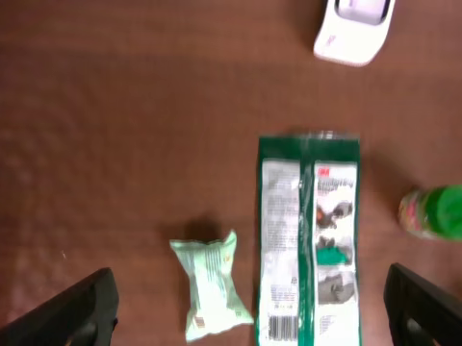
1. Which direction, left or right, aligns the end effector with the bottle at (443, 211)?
right
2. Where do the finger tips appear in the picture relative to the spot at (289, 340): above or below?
above
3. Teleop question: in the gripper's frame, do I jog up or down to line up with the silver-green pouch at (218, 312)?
down
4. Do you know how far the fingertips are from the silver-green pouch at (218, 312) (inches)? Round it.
12 inches
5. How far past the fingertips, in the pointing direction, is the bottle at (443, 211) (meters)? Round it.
0.24 meters
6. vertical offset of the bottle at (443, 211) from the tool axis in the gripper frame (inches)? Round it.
down by 5 inches
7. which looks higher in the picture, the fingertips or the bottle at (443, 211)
the bottle at (443, 211)
